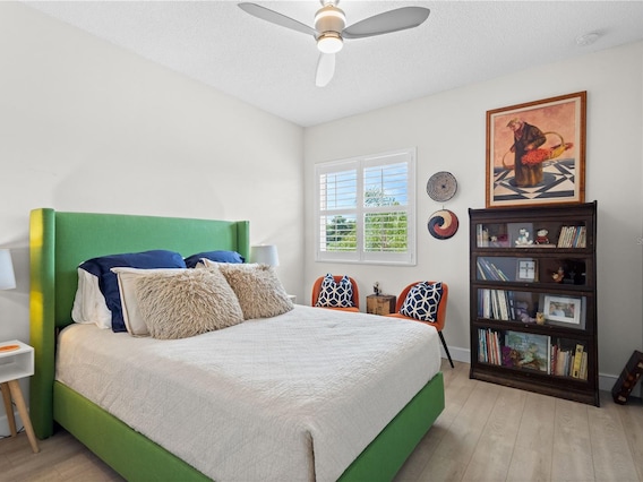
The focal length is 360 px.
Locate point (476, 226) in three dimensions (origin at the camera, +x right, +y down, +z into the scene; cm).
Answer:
(133, -12, 310)

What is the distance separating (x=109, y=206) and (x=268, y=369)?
1.99 m

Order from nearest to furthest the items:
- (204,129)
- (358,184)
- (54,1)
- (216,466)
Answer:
(216,466) → (54,1) → (204,129) → (358,184)

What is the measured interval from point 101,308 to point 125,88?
1706 millimetres

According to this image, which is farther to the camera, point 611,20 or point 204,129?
point 204,129

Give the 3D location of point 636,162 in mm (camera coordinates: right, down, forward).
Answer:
(2381, -595, 2733)

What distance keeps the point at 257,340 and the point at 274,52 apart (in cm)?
218

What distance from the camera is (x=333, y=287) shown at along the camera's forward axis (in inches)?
156

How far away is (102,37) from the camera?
2.57m

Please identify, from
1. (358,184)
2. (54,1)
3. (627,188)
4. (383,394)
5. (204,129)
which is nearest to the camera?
(383,394)

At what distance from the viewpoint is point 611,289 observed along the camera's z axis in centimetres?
283

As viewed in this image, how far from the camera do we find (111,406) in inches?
67.7

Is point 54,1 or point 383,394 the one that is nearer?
point 383,394

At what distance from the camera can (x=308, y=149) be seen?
4.58 m

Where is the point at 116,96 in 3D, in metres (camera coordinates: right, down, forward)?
(-1.58, -1.11, 2.69)

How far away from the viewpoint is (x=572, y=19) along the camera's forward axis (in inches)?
95.1

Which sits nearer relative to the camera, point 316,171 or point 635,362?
point 635,362

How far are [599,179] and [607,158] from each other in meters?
0.16

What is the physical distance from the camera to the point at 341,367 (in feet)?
5.02

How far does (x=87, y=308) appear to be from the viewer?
89.1 inches

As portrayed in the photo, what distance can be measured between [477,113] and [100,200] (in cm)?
334

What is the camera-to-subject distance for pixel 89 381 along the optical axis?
1872mm

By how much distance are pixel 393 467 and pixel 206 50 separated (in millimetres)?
2988
